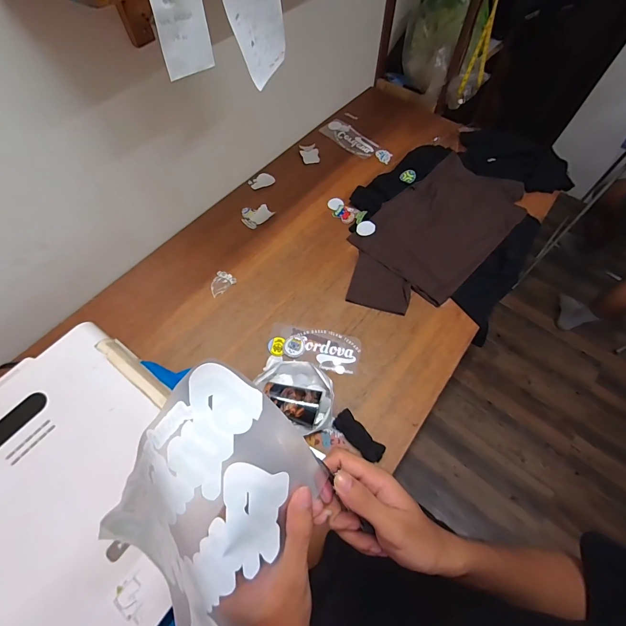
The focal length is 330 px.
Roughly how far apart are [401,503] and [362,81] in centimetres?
158.3

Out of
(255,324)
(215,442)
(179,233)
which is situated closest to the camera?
(215,442)

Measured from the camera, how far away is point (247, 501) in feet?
0.768

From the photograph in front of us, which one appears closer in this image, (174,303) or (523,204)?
(174,303)

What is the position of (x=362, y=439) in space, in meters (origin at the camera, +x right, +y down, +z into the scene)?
(0.114, 0.287, 0.741)

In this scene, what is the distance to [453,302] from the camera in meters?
0.932

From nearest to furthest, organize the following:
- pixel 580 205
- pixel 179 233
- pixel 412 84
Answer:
pixel 179 233 → pixel 412 84 → pixel 580 205

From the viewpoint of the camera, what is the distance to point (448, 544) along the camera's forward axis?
0.282 meters

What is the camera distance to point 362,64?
1326 millimetres

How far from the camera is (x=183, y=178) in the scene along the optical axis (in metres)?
1.029

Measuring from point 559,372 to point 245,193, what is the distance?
1781 millimetres

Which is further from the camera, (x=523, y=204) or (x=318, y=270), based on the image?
(x=523, y=204)

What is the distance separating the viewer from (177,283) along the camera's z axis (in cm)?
95.2

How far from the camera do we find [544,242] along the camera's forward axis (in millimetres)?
1836

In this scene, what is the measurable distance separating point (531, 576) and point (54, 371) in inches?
31.19

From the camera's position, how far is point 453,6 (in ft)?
4.170

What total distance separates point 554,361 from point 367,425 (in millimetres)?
1478

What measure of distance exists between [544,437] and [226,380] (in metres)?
1.842

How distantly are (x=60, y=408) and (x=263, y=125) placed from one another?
1.044 meters

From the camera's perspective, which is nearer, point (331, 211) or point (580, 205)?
point (331, 211)

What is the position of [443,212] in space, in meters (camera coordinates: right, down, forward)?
(0.427, -0.327, 1.064)

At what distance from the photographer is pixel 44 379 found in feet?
2.059

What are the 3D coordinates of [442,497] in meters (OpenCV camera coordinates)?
(0.556, 0.792, 1.397)
